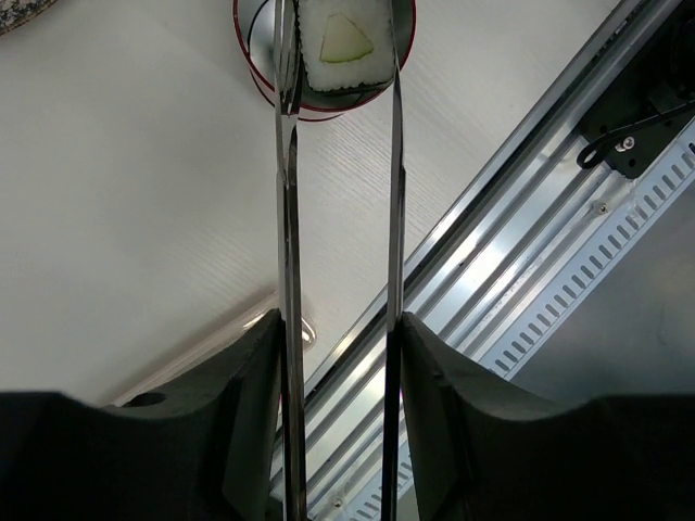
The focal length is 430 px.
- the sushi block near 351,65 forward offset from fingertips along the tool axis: 11 cm.
